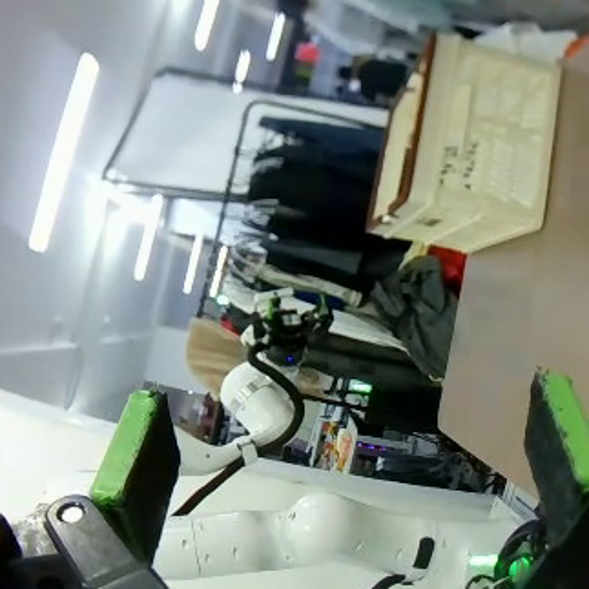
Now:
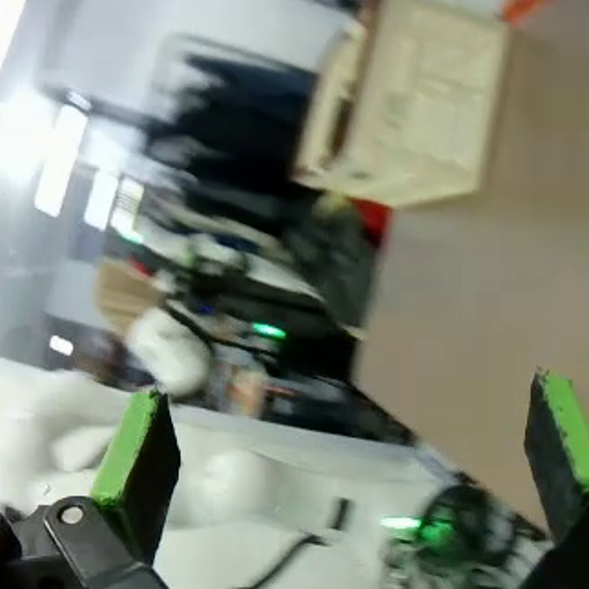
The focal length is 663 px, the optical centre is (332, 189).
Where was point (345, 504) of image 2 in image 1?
[428, 543]
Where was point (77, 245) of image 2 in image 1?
[171, 311]
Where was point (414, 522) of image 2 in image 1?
[498, 558]
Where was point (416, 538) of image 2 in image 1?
[498, 573]
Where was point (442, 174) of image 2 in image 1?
[506, 214]
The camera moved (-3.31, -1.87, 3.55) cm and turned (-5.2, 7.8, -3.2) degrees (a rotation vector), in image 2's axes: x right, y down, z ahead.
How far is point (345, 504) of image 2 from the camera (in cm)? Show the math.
Same point in image 1: (428, 543)
Lens distortion: too large to triangulate
Depth by eye ≈ 95.0 cm
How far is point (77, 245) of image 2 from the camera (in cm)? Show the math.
Same point in image 1: (171, 311)
Lens distortion: too large to triangulate
Depth by eye ≈ 430.4 cm
